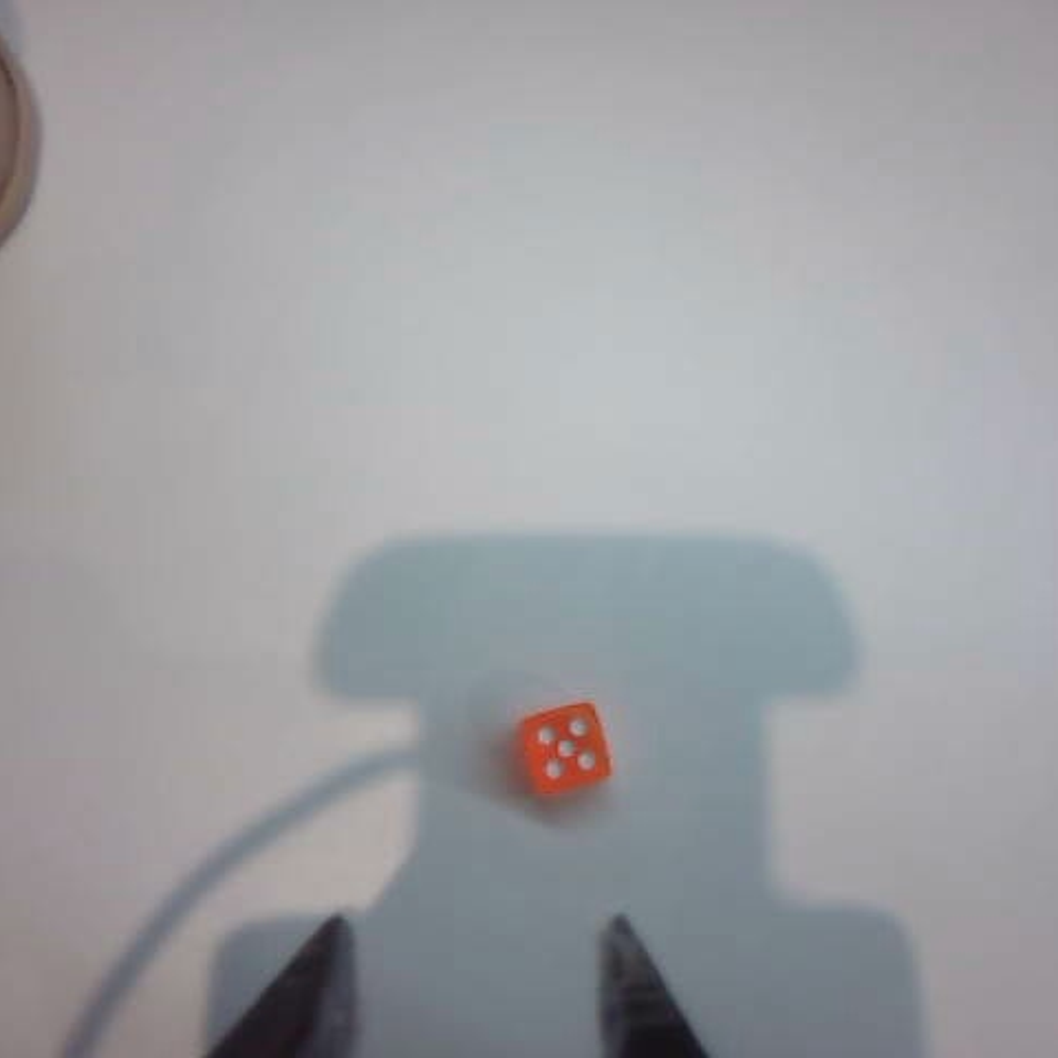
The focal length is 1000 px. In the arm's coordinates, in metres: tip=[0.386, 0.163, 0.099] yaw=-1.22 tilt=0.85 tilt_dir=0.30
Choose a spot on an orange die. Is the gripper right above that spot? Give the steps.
Orange die: at (565, 752)
Spot straight below the gripper: (493, 884)
Gap right in the image ≈ 0.010 m
Gap up in the image ≈ 0.019 m
Image right, in the arm's axes = (cos(yaw), sin(yaw)) = (cos(-1.22), sin(-1.22)) = (0.344, -0.939)
Image up, in the arm's axes = (-sin(yaw), cos(yaw)) = (0.939, 0.344)
Move = gap right · image right + gap up · image up = 0.010 · (0.344, -0.939) + 0.019 · (0.939, 0.344) = (0.021, -0.003) m
Target = tip + move = (0.386, 0.163) + (0.021, -0.003) = (0.407, 0.160) m
Distance to move = √(0.021² + (-0.003)²) = 0.021 m
Lined up (within 0.02 m)? 0.021 ≥ 0.02, so no
